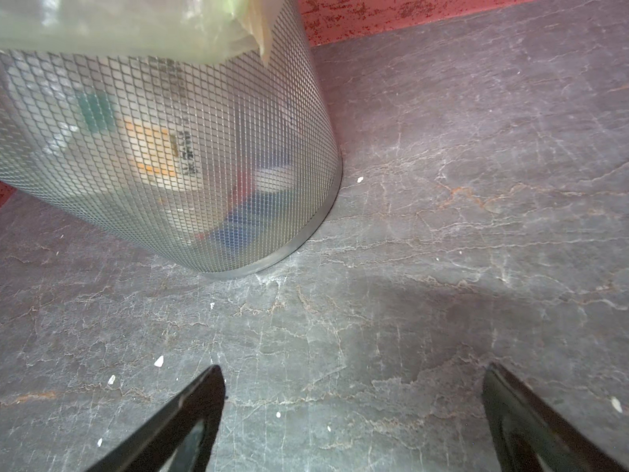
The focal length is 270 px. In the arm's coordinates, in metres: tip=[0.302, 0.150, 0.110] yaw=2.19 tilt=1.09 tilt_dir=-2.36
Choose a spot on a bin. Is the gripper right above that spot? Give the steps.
Bin: at (190, 156)
Spot straight below the gripper: (392, 399)
Error right in the picture ≈ -0.083 m
Error up in the picture ≈ 0.106 m
Picture right, in the arm's axes = (cos(yaw), sin(yaw)) = (cos(2.19), sin(2.19)) = (-0.580, 0.814)
Picture up, in the arm's axes = (-sin(yaw), cos(yaw)) = (-0.814, -0.580)
Move = error right × picture right + error up × picture up = -0.083 × (-0.580, 0.814) + 0.106 × (-0.814, -0.580) = (-0.038, -0.129) m
Target = tip + move = (0.302, 0.150) + (-0.038, -0.129) = (0.264, 0.021) m
Distance to move = √((-0.038)² + (-0.129)²) = 0.134 m
Lined up (within 0.02 m)? 0.134 ≥ 0.02, so no
